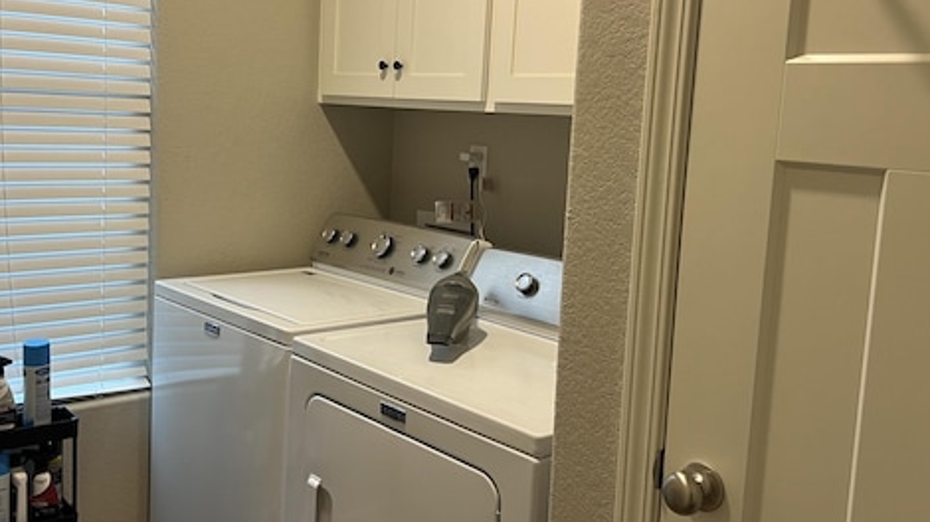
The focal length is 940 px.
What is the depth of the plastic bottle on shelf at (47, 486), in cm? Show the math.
Opposite edges: (44, 457), (43, 515)
True size ≈ 15.5 cm
Size in pixels = √((44 − 43)² + (515 − 457)²) = 58 px
Distance = focal length × true size ÷ size in pixels = 940 × 15.5 ÷ 58 = 251.2 cm
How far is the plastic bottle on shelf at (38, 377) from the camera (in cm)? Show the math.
Opposite edges: (36, 339), (37, 425)
True size ≈ 22.4 cm
Size in pixels = √((37 − 36)² + (425 − 339)²) = 86 px
Distance = focal length × true size ÷ size in pixels = 940 × 22.4 ÷ 86 = 244.8 cm
